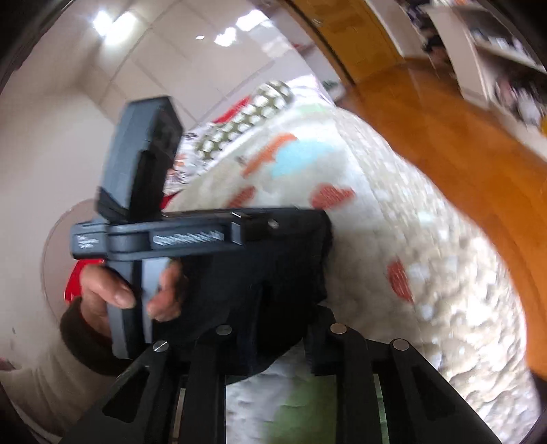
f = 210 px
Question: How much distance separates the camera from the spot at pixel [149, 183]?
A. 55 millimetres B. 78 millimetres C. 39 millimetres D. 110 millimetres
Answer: D

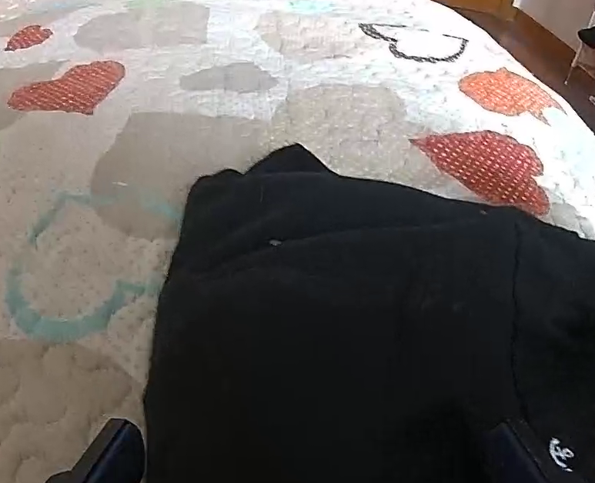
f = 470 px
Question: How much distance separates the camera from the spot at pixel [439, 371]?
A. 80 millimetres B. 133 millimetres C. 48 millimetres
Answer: B

